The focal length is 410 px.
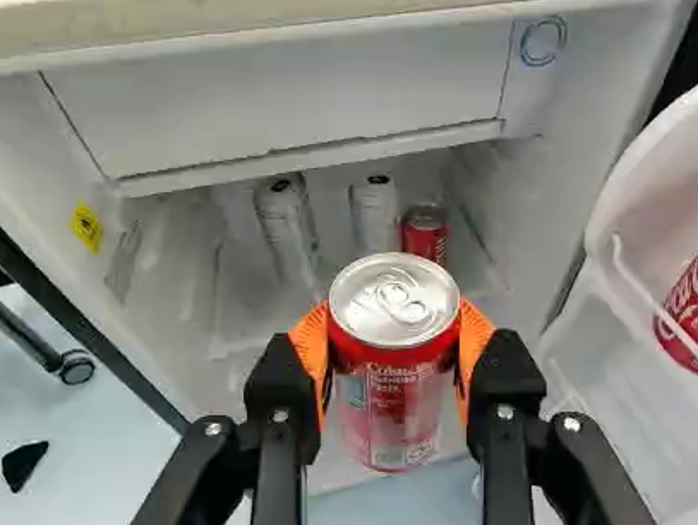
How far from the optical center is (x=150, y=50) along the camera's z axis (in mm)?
197

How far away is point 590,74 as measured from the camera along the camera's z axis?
259mm

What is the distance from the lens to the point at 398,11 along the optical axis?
0.197 meters

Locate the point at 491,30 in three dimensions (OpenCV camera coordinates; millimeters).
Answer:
(85, -140, 233)

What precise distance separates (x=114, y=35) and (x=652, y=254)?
0.307m

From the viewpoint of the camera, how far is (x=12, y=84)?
23.7 centimetres

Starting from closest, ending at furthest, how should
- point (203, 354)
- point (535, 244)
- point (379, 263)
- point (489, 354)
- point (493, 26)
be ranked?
point (489, 354) → point (379, 263) → point (493, 26) → point (535, 244) → point (203, 354)

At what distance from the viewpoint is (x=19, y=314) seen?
1.094 m

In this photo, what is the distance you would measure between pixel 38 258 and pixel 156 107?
0.123m

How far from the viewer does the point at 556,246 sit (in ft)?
1.238

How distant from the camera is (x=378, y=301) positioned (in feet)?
0.549

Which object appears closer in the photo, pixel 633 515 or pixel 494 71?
pixel 633 515

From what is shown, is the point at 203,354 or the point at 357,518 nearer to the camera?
the point at 203,354

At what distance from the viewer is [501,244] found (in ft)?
1.547

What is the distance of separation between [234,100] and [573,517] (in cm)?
24.8

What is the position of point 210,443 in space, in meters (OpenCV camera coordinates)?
(-0.040, 0.052, 0.124)

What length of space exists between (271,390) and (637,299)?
21.7 cm

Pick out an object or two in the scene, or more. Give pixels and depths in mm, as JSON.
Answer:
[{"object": "freezer box", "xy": [294, 96], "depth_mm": 243}, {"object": "red can", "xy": [397, 421], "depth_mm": 180}]
